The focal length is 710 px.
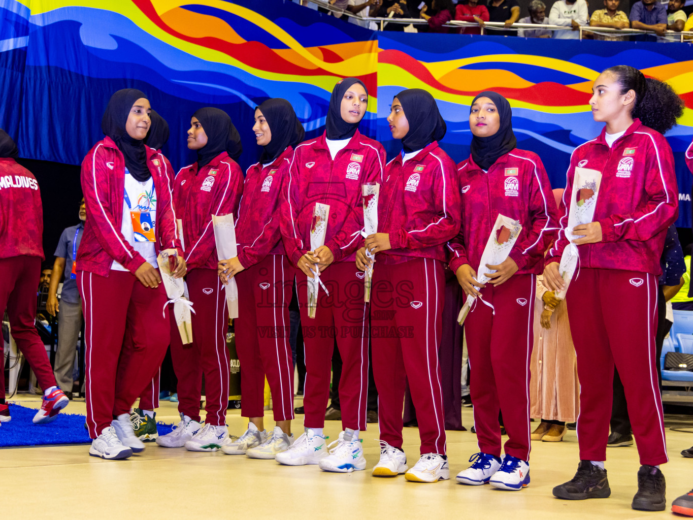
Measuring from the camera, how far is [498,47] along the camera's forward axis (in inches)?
350

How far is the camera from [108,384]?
357 centimetres

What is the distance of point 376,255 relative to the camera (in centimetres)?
349

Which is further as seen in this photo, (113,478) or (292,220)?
(292,220)

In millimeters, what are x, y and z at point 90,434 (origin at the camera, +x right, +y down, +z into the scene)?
(-1310, 891, 3589)

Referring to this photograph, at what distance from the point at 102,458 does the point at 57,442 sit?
714 mm

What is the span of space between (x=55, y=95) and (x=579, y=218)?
17.6ft

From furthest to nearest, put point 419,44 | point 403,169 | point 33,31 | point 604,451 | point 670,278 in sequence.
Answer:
point 419,44 > point 33,31 > point 670,278 > point 403,169 > point 604,451

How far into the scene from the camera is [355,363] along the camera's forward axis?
355cm

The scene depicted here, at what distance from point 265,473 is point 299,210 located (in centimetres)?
133

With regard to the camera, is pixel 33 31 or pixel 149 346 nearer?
pixel 149 346

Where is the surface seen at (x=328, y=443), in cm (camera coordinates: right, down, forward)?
(-11, 116, 446)

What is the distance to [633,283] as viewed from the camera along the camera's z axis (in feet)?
9.22

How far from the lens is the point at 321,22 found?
853 centimetres

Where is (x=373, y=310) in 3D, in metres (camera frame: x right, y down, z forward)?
(0.13, 0.25, 3.44)

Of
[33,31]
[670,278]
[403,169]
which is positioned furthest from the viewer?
[33,31]

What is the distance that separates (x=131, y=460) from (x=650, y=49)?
812cm

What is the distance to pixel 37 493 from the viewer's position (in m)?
2.62

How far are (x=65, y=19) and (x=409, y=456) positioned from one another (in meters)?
5.25

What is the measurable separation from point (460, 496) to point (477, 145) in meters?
1.63

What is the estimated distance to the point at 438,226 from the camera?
3292mm

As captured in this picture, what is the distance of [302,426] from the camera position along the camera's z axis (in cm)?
533

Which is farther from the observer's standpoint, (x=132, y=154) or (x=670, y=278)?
(x=670, y=278)
